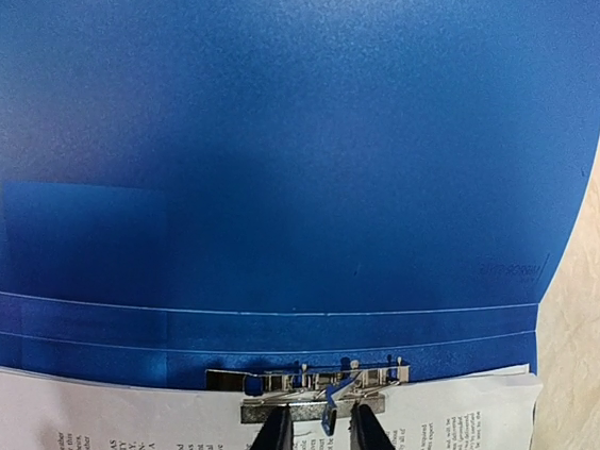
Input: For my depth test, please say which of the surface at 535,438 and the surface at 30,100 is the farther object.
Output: the surface at 535,438
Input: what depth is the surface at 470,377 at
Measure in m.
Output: about 0.175m
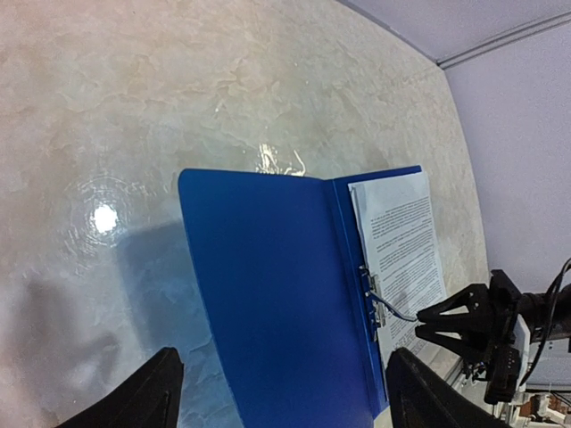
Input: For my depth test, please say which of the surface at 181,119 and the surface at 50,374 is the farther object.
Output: the surface at 181,119
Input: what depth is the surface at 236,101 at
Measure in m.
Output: about 0.273m
